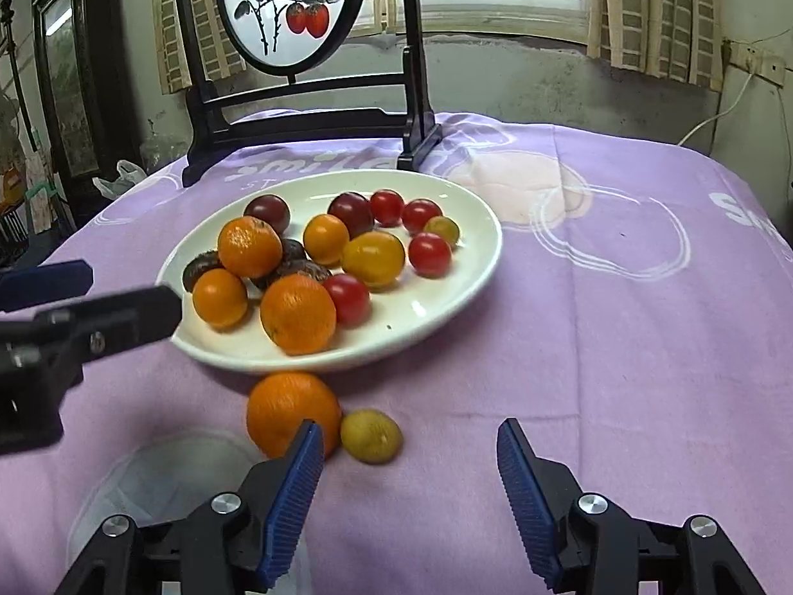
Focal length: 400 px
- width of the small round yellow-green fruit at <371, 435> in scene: 0.03 m.
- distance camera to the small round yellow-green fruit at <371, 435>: 0.17 m.
